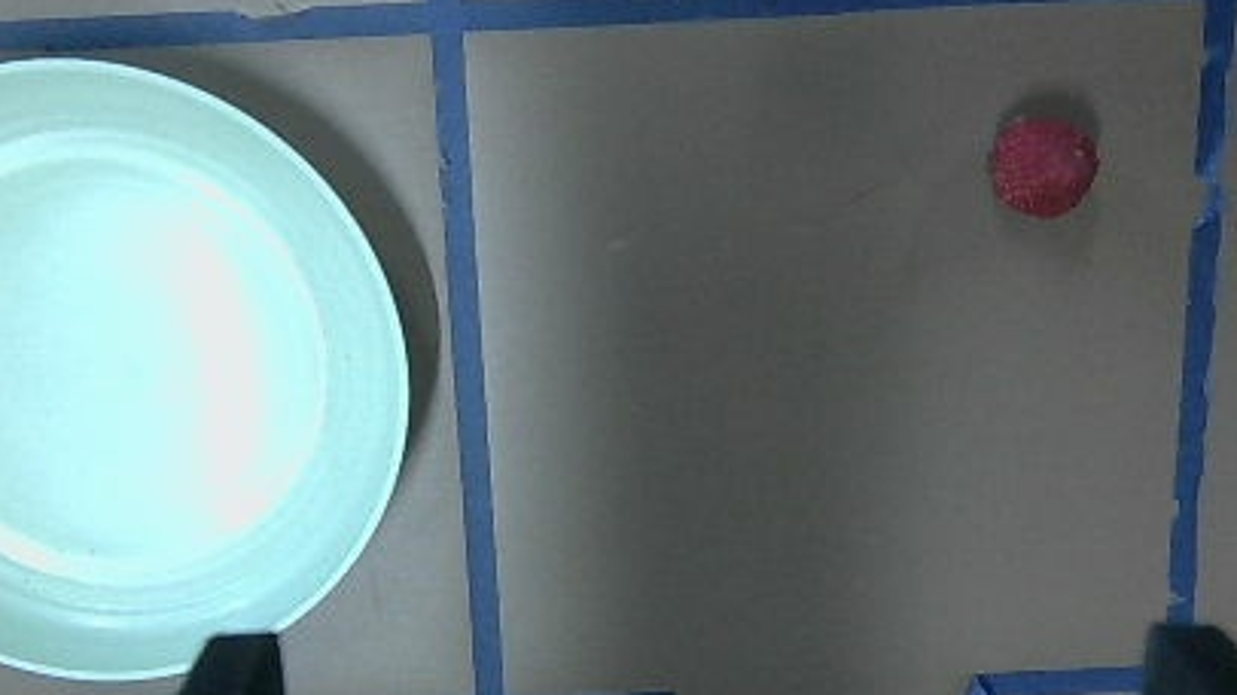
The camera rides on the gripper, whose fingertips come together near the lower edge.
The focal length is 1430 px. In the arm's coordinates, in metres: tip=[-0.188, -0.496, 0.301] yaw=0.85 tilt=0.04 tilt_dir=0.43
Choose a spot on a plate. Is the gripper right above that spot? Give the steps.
Plate: at (83, 352)
Spot straight below the gripper: (630, 234)
Gap right in the image ≈ -0.176 m
Gap up in the image ≈ -0.033 m
Image right, in the arm's axes = (cos(yaw), sin(yaw)) = (cos(0.85), sin(0.85)) = (0.660, 0.751)
Image up, in the arm's axes = (-sin(yaw), cos(yaw)) = (-0.751, 0.660)
Move = gap right * image right + gap up * image up = -0.176 * (0.660, 0.751) + (-0.033) * (-0.751, 0.660) = (-0.091, -0.154) m
Goal = tip + move = (-0.188, -0.496) + (-0.091, -0.154) = (-0.279, -0.650) m
Length of the move = sqrt((-0.091)^2 + (-0.154)^2) = 0.179 m
Lined up (within 0.02 m)? 0.179 >= 0.02, so no
